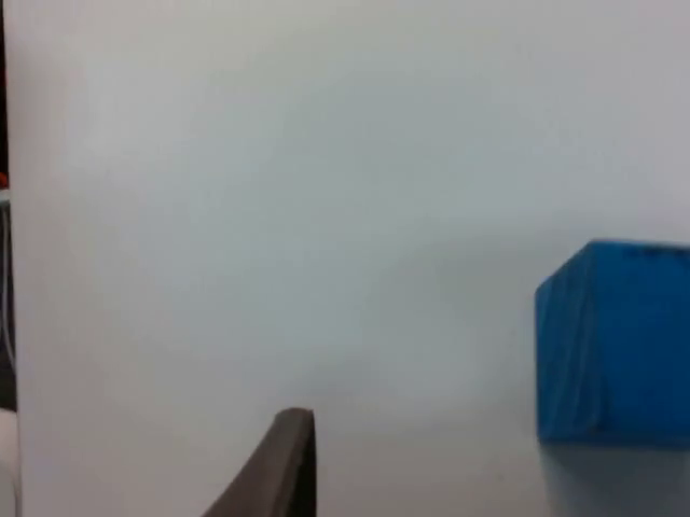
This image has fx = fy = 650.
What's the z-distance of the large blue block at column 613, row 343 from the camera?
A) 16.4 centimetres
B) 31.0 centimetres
A
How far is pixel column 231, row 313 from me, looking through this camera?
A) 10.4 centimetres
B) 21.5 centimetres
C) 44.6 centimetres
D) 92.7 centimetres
B
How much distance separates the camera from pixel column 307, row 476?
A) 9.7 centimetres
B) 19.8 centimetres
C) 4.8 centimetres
A
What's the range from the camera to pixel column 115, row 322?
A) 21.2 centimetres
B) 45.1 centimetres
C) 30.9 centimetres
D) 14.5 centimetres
A
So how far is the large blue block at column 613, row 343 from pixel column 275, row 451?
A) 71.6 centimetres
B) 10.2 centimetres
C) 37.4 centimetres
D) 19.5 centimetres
B
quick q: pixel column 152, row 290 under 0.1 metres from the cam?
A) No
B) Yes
A
